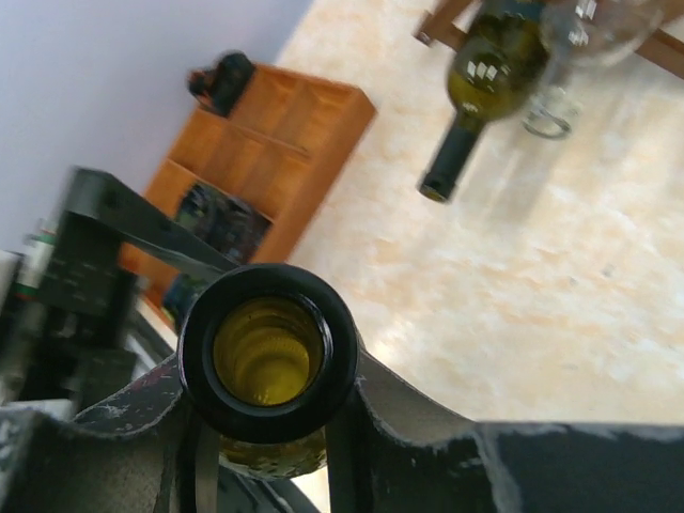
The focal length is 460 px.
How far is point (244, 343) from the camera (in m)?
0.10
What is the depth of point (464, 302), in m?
0.42
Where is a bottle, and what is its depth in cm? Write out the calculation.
Pixel: (495, 72)
Edges: (448, 80), (512, 113)
Apparent size = sqrt((512 - 448)^2 + (113 - 80)^2) = 72 px
Real size ≈ 5.8 cm
Distance = focal length * real size / apparent size = 460 * 5.8 / 72 = 37.1 cm
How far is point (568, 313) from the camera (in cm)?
36.7
